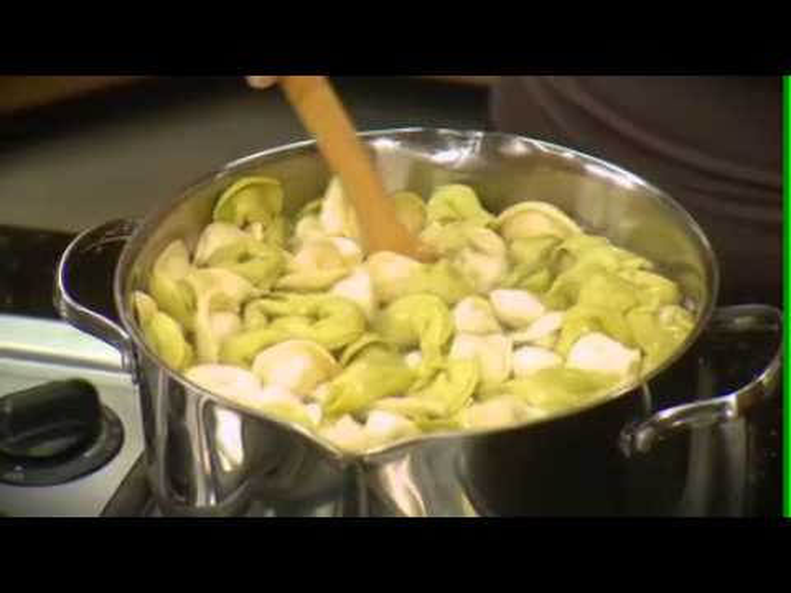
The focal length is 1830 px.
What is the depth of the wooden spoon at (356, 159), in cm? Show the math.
Opposite edges: (297, 75), (398, 253)
True size across the line of sight: about 11.1 cm
Size in pixels = sqrt((398 - 297)^2 + (253 - 75)^2) = 205 px
Depth = focal length * true size / size in pixels = 1830 * 11.1 / 205 = 99.1 cm
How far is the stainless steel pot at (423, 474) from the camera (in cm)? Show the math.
Opposite edges: (58, 310), (779, 310)
True size across the line of sight: about 32.0 cm
Size in pixels = 779 - 58 = 721 px
Depth = focal length * true size / size in pixels = 1830 * 32.0 / 721 = 81.2 cm
